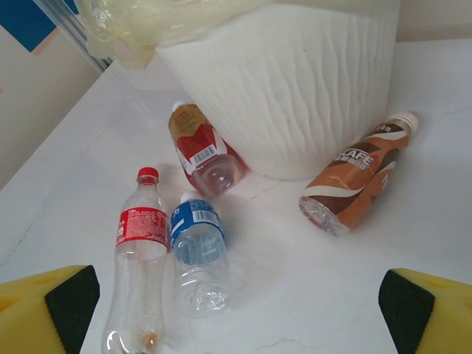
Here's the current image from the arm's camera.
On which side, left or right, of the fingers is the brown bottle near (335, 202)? right
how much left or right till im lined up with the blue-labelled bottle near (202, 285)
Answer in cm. left by 3.6
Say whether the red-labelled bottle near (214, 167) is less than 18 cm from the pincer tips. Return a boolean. False
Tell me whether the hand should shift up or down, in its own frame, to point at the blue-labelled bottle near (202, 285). down
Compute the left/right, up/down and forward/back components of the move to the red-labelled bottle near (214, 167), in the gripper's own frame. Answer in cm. left by 2.9, down by 8.0, forward by 25.9
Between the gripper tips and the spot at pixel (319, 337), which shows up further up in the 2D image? The gripper tips
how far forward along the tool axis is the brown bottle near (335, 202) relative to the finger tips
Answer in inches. 6.3
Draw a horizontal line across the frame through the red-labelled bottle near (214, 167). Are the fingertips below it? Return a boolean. True
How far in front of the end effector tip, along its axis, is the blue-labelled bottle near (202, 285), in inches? 5.7
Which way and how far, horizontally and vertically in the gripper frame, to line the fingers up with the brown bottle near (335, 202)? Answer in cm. right by 9.0, down by 6.9
